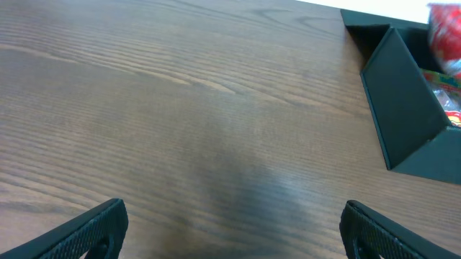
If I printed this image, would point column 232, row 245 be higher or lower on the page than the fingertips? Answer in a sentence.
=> In the image, point column 232, row 245 appears lower than the fingertips.
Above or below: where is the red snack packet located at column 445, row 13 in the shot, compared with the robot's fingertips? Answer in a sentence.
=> In the shot, the red snack packet located at column 445, row 13 is above the robot's fingertips.
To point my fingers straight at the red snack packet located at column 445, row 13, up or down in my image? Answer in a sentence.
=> In the camera picture, the vertical way to aim at the red snack packet located at column 445, row 13 is up.
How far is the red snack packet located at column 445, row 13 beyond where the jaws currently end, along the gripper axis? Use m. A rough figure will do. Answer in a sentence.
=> The fingertips would come level with the red snack packet located at column 445, row 13 after a forward move of 0.26 m.
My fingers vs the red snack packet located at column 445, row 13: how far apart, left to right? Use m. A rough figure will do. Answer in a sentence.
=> The left-right offset of the red snack packet located at column 445, row 13 with respect to the end effector is 0.27 m right.
